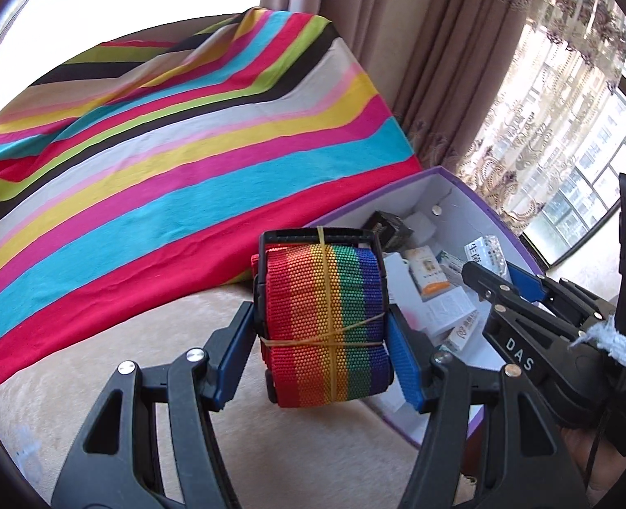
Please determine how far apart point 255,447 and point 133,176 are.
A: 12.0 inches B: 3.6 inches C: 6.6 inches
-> A
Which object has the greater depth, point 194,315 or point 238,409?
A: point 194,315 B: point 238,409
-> A
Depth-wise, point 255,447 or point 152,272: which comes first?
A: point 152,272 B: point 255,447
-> B
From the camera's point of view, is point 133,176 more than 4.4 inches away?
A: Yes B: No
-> A
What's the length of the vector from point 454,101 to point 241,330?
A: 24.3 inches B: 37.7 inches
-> B
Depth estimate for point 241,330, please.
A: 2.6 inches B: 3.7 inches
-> B
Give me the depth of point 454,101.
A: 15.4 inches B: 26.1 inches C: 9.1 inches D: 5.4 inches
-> B
